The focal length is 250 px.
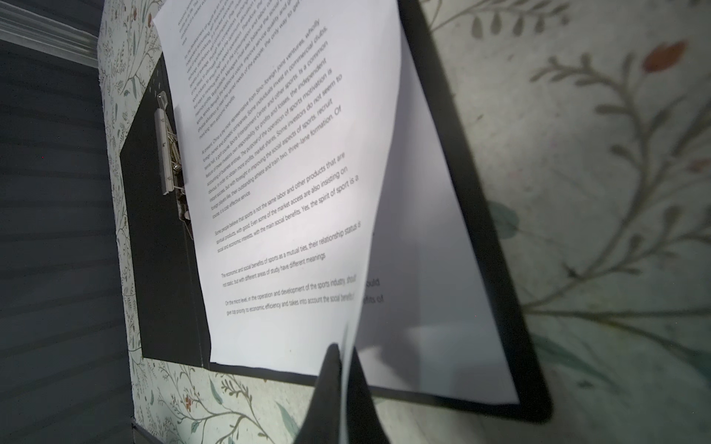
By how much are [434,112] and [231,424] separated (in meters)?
0.248

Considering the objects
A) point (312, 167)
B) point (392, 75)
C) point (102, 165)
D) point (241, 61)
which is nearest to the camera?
point (392, 75)

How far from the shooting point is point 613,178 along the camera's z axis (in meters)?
0.061

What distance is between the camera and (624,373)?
0.061 meters

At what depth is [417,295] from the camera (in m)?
0.093

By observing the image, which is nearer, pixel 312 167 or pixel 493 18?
pixel 493 18

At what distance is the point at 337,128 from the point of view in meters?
0.111

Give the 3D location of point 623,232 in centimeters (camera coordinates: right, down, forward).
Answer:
(6.8, 0.4, 6.0)

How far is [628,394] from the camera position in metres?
0.060

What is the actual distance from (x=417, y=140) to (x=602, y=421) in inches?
3.48

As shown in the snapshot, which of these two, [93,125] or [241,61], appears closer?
[241,61]

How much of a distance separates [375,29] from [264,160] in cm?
8.7

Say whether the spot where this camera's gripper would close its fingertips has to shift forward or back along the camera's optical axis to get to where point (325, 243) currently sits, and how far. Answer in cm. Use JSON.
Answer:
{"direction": "forward", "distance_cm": 2.6}

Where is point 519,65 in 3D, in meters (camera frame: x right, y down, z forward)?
(0.051, -0.041, 0.072)

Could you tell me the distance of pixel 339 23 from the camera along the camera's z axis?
0.356ft

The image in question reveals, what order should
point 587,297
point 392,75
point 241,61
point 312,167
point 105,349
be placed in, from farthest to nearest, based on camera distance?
1. point 105,349
2. point 241,61
3. point 312,167
4. point 392,75
5. point 587,297

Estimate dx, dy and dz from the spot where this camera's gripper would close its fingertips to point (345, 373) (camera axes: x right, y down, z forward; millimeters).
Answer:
(2, -1, -11)

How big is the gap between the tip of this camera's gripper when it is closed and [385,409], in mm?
33

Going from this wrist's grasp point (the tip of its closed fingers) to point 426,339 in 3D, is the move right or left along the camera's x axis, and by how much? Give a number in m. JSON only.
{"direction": "right", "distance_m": 0.032}

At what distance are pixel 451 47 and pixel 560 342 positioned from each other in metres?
0.089

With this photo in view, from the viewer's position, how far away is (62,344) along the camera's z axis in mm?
421

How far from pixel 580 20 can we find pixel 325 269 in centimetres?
11.5

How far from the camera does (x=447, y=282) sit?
0.086 metres

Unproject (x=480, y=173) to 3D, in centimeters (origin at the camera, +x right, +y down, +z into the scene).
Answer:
(4.4, -1.3, 7.9)

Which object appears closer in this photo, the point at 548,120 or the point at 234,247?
the point at 548,120

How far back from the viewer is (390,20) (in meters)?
0.094

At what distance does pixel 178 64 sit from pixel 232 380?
0.830ft
